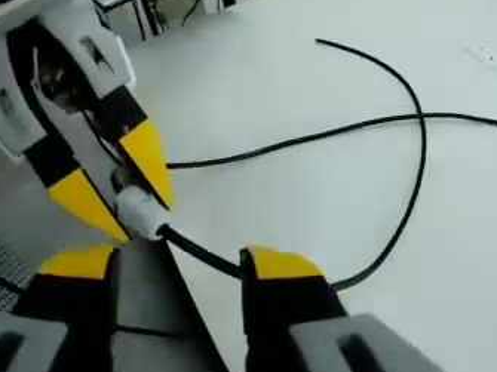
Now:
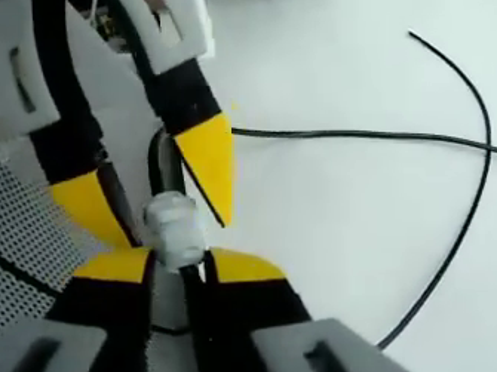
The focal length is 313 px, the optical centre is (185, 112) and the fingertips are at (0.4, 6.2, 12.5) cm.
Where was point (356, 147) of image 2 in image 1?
[301, 150]
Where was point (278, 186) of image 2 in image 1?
[238, 199]
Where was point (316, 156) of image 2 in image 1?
[267, 167]
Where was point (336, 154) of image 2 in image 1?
[283, 161]
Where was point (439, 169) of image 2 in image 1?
[376, 149]
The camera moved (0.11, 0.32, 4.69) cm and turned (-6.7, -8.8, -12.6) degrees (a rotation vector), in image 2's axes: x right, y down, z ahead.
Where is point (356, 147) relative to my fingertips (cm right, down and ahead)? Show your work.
Match in image 1: (301, 150)
Lens distortion: too large to triangulate
Depth by eye ≈ 27.4 cm
Right of the camera ≈ 16.9 cm
Down from the camera ≈ 3.4 cm
From the fingertips = (right, down, depth) − fingertips = (16.9, 3.4, 27.4) − (0.4, 6.2, 12.5) = (16.5, -2.8, 14.9) cm
Between the fingers? no
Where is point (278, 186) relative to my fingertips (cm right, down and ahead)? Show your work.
Match in image 1: (238, 199)
Lens distortion: too large to triangulate
Depth by eye ≈ 26.6 cm
Right of the camera ≈ 8.3 cm
Down from the camera ≈ 6.5 cm
From the fingertips = (right, down, depth) − fingertips = (8.3, 6.5, 26.6) − (0.4, 6.2, 12.5) = (7.9, 0.3, 14.1) cm
Between the fingers? no
